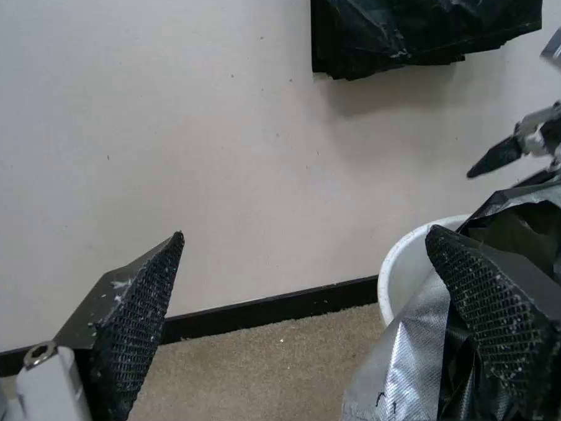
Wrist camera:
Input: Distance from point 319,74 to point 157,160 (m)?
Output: ~0.339 metres
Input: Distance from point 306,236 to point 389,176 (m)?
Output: ~0.198 metres
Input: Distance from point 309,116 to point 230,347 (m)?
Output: ~0.416 metres
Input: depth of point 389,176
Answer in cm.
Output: ~63.1 centimetres
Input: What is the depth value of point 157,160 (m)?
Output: ~0.598 metres
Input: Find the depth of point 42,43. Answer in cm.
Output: ~53.0 centimetres
